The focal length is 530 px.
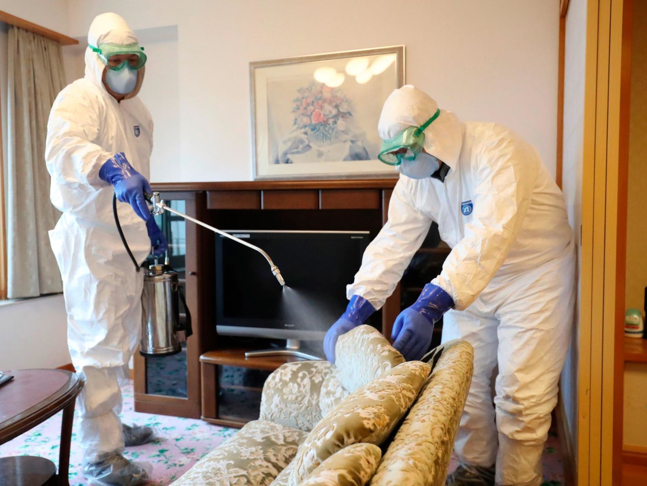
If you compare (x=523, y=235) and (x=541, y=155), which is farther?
(x=541, y=155)

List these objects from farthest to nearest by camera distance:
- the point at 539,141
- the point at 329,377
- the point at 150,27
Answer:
the point at 150,27 > the point at 539,141 > the point at 329,377

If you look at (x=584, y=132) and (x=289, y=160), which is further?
(x=289, y=160)

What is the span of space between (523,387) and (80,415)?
176 cm

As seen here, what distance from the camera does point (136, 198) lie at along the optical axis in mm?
1882

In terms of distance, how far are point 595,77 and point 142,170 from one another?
1.84 metres

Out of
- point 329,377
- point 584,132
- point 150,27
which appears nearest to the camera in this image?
point 584,132

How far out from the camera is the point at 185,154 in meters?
3.45

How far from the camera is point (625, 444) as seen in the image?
2.13 metres

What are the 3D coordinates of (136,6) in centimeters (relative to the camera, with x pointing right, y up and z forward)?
(-123, 156, 347)

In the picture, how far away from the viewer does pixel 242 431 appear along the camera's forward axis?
1875mm

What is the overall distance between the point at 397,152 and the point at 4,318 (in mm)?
2790

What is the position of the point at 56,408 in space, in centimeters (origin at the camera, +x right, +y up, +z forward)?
(-90, -56, 177)

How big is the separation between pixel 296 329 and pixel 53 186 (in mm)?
1416

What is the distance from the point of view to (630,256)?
2.54 metres

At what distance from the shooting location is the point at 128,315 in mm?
2303

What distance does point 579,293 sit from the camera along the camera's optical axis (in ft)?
5.94

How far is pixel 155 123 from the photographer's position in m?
3.69

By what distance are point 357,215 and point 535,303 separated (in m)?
1.53

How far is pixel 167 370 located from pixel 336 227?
1.32 meters

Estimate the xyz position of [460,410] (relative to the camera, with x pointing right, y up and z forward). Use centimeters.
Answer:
(32, -39, 125)

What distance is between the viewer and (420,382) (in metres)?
1.27

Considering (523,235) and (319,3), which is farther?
(319,3)
